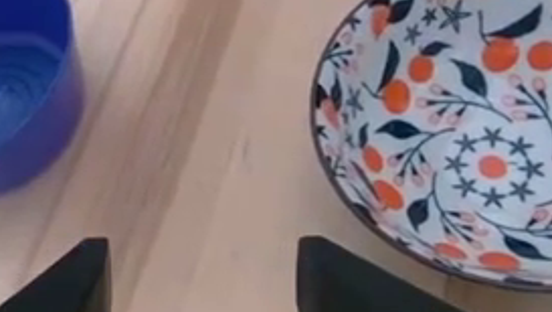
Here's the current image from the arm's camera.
i need the depth for the spot at pixel (209, 296)
(a) 7.3 cm
(b) 13.5 cm
(c) 24.8 cm
(c)
i need the depth for the spot at pixel (383, 258)
(a) 25.0 cm
(b) 53.0 cm
(a)
i need the depth for the spot at pixel (548, 161)
(a) 25.0 cm
(b) 47.6 cm
(c) 172.7 cm
(d) 90.6 cm
(a)
i need the depth for the spot at pixel (417, 152)
(a) 25.4 cm
(b) 10.1 cm
(c) 16.0 cm
(a)
